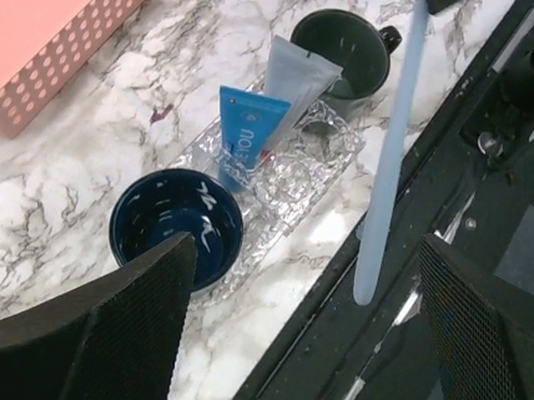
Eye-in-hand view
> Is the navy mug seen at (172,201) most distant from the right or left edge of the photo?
right
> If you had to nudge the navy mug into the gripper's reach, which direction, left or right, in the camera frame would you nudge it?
right
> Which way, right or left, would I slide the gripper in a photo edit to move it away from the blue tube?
right
